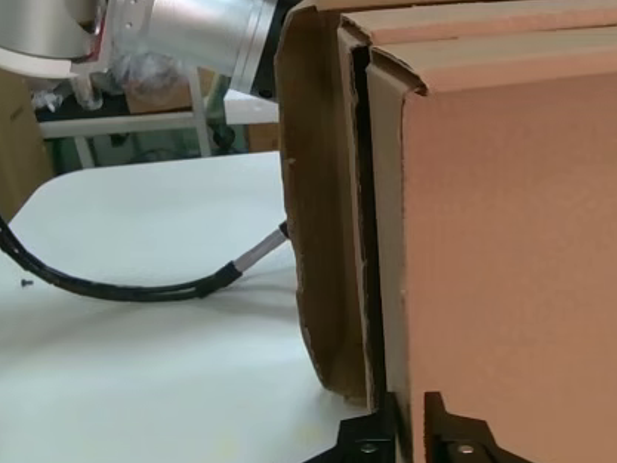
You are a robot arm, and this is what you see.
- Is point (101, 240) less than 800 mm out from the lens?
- Yes.
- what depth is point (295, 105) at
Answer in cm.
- ~29.1 cm.
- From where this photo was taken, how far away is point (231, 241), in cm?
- ~55.4 cm.
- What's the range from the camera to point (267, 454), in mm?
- ~347 mm.
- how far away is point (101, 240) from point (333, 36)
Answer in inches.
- ~15.1 in.
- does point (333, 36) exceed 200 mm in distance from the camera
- Yes.
